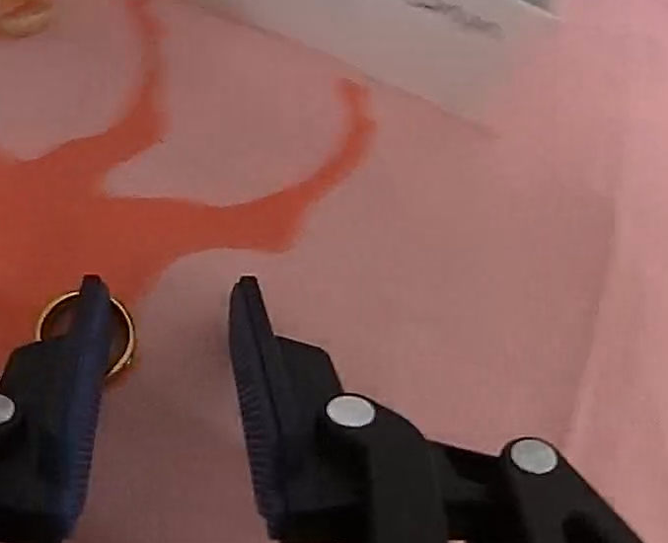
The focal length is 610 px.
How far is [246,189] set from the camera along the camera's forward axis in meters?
0.151

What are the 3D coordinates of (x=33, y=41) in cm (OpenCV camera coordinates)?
(-9.0, -6.8, 15.7)

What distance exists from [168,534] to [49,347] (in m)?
0.046

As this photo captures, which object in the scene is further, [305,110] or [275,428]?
[305,110]

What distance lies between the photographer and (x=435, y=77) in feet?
0.562

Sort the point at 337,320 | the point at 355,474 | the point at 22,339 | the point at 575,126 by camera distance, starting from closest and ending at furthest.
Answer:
the point at 355,474 → the point at 22,339 → the point at 337,320 → the point at 575,126

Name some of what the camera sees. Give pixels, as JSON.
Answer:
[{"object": "thin gold-coloured ring", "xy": [128, 337]}]

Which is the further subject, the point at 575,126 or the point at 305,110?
the point at 575,126

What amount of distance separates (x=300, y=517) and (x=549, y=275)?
0.111 meters

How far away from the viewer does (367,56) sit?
17.4 cm

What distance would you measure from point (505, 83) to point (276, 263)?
83 millimetres

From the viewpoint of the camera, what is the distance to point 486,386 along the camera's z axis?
14.0 centimetres

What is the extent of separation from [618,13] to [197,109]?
202 mm

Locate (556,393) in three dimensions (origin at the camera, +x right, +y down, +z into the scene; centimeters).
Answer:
(5.7, 3.2, 14.3)

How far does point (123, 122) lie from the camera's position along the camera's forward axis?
15.1 cm

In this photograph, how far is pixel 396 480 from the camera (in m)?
0.072

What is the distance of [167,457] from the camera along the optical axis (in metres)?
0.115

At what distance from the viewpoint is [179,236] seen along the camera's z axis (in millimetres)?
139
